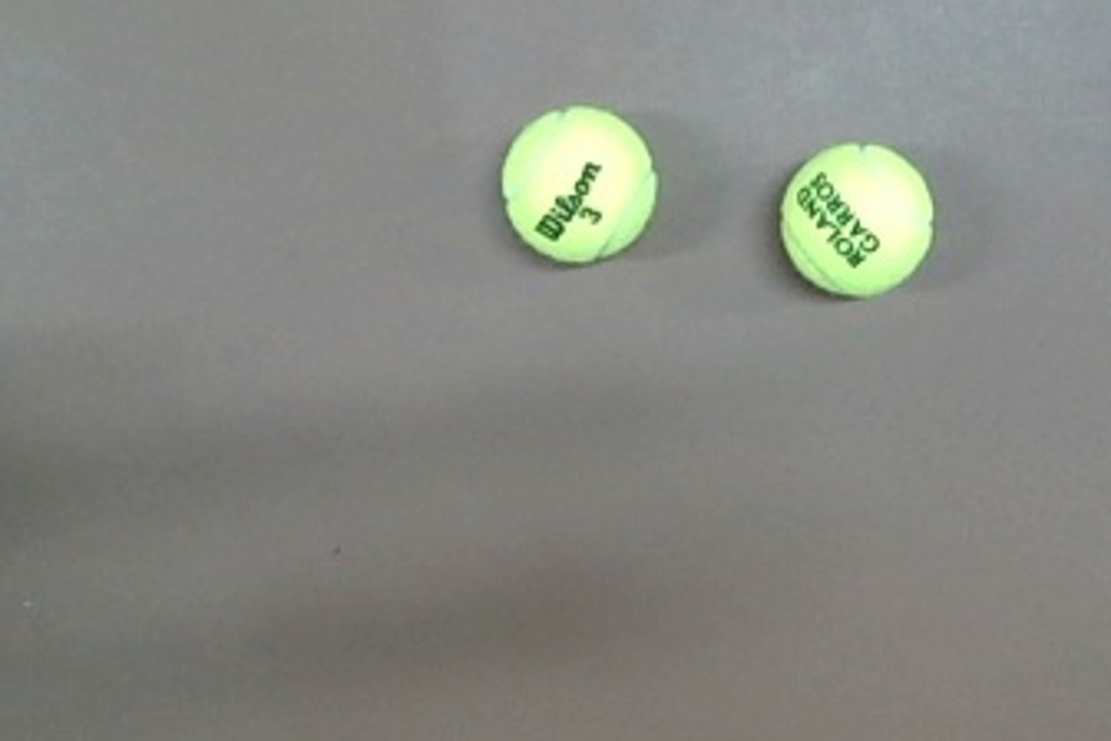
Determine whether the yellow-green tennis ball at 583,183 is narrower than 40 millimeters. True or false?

False

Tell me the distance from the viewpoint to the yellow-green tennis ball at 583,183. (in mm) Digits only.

548

